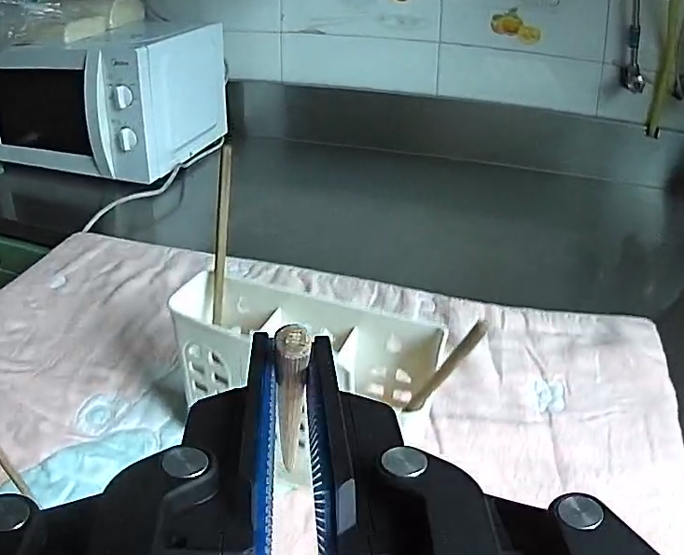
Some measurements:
which one is more distant pixel (253, 9) or pixel (594, 252)
A. pixel (594, 252)
B. pixel (253, 9)
=> B.
What is the depth value of pixel (419, 252)?
A. 56.5 centimetres
B. 79.4 centimetres
C. 28.6 centimetres
D. 40.2 centimetres
=> B.
distance from camera to pixel (467, 112)?
A. 108.0 centimetres
B. 181.4 centimetres
=> A.
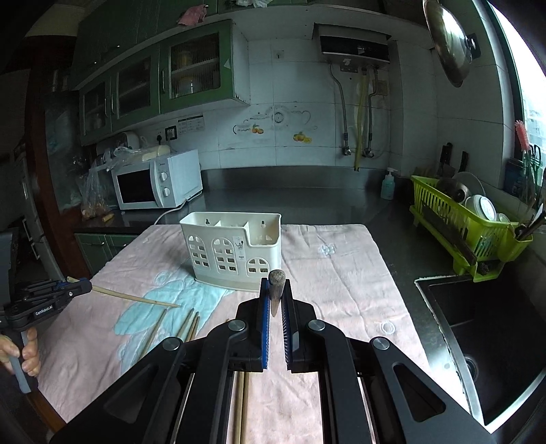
which one is more distant pixel (354, 326) or pixel (290, 252)
A. pixel (290, 252)
B. pixel (354, 326)
=> A.
What is the depth value of pixel (302, 160)?
A. 110.4 centimetres
B. 236.8 centimetres
=> A.
distance from camera to pixel (274, 94)?
A. 44.6 centimetres
B. 94.7 centimetres
=> B.
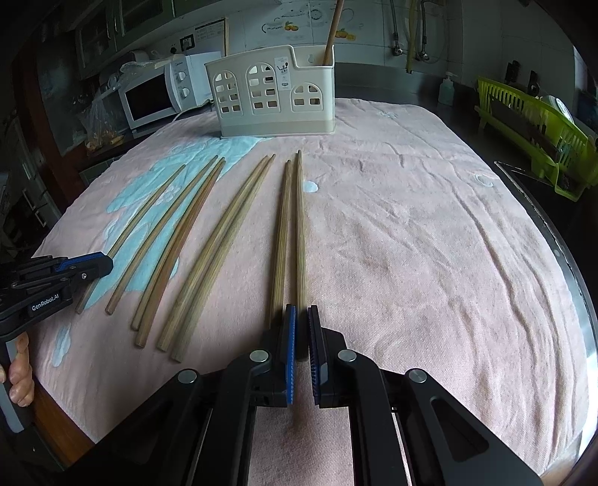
which one is more distant pixel (479, 332) or pixel (433, 268)
A. pixel (479, 332)
B. pixel (433, 268)
=> B.
What is the depth value of pixel (151, 350)?
A. 5.6 centimetres
B. 8.1 centimetres
C. 3.9 centimetres
D. 11.7 centimetres
=> D.
distance from camera to pixel (135, 163)?
A. 20.1 centimetres
B. 34.6 centimetres
C. 59.8 centimetres
=> B.
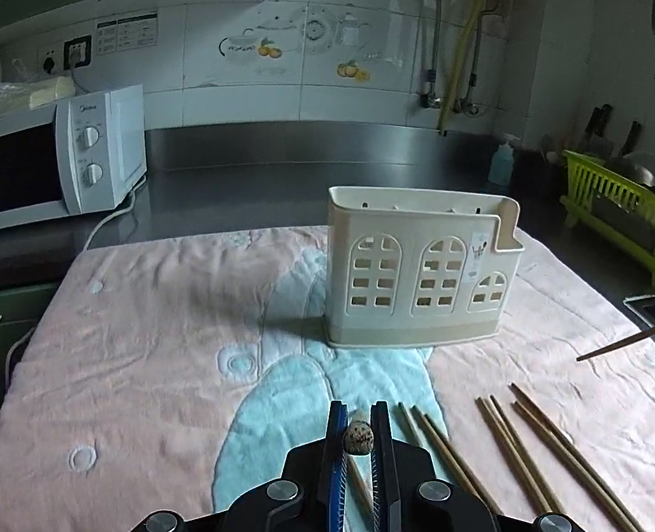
which one is more distant pixel (569, 88) or pixel (467, 415)
A. pixel (467, 415)
B. pixel (569, 88)
=> B.
What is the depth value of pixel (354, 104)?
A. 109.0 centimetres
B. 52.9 centimetres
C. 75.9 centimetres
D. 36.9 centimetres
=> A.
distance from camera to pixel (566, 399)?
A. 18.9 centimetres
B. 31.5 centimetres
=> B.
